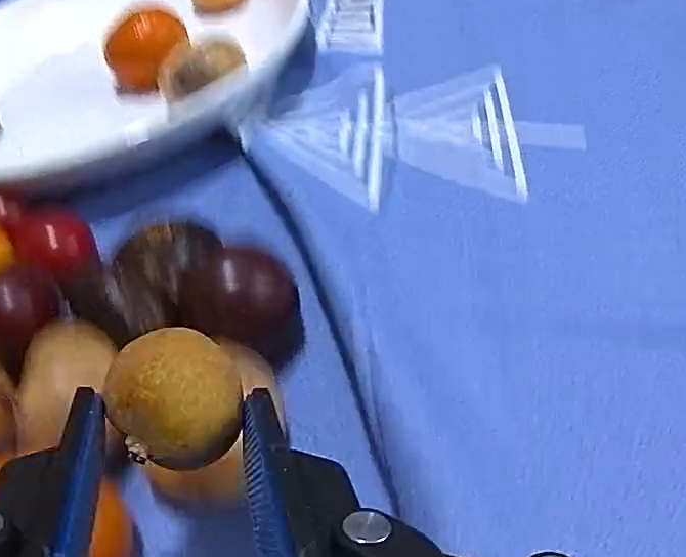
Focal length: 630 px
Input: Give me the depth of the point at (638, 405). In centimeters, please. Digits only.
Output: 18.1
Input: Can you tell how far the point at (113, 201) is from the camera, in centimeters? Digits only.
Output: 27.1
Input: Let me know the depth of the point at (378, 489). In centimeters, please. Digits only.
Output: 17.5
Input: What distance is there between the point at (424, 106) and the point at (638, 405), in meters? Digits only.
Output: 0.168
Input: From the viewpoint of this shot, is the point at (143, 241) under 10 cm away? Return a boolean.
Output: false
